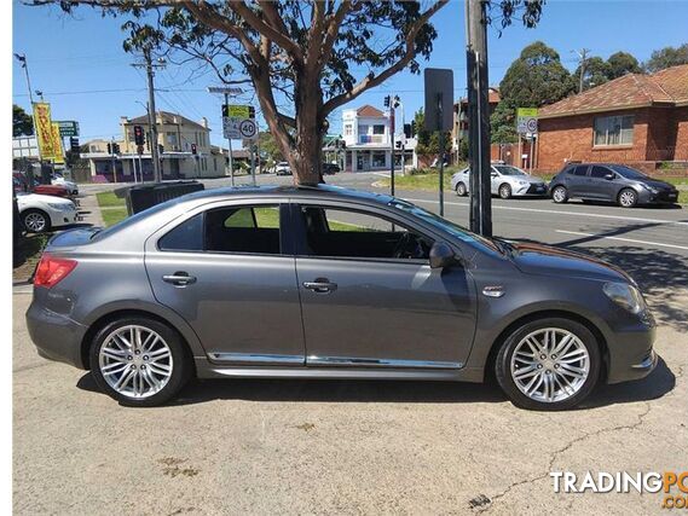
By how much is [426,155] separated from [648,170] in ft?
126

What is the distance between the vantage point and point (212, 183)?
53172 mm

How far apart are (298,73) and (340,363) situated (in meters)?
5.39

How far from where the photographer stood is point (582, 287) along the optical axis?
12.0 feet

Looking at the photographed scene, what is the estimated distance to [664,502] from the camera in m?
2.81

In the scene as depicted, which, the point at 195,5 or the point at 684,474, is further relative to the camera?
the point at 195,5

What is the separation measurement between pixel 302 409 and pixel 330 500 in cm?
106

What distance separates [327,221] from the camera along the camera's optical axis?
180 inches

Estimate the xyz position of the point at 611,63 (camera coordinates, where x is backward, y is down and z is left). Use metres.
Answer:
(-64.67, -23.89, -32.79)

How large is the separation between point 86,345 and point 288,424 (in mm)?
1607

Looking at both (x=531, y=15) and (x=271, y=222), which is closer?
(x=271, y=222)

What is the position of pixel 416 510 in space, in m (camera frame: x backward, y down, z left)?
(-2.74, 1.30, -0.37)

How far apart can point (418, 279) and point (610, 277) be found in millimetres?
1398

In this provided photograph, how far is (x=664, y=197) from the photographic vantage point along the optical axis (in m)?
17.1

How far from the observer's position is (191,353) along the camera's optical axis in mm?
3910

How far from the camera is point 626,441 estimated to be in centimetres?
335

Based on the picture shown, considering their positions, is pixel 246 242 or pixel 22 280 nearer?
pixel 246 242

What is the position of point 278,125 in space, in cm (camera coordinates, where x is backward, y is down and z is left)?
(-809, -201, 99)

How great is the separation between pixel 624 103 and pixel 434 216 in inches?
995

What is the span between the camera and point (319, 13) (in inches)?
274

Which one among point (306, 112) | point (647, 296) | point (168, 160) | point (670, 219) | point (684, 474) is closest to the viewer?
point (684, 474)

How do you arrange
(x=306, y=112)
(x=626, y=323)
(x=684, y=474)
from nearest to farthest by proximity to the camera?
(x=684, y=474) < (x=626, y=323) < (x=306, y=112)

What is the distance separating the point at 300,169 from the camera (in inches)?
317
